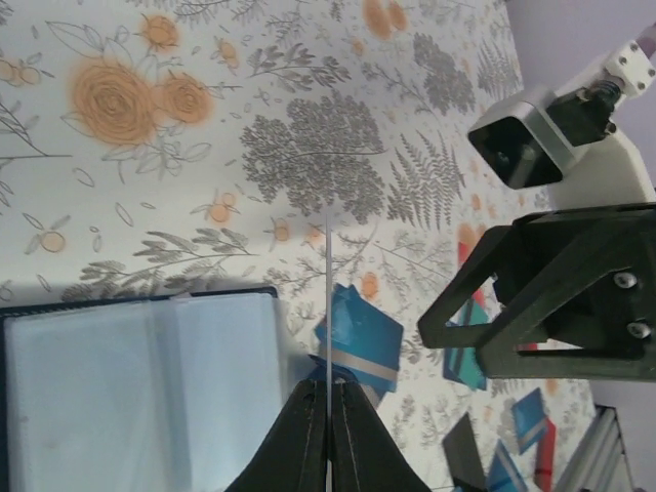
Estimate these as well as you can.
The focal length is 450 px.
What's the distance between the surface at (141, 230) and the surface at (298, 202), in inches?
4.4 inches

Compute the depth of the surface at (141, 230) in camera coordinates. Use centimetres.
22.3 centimetres

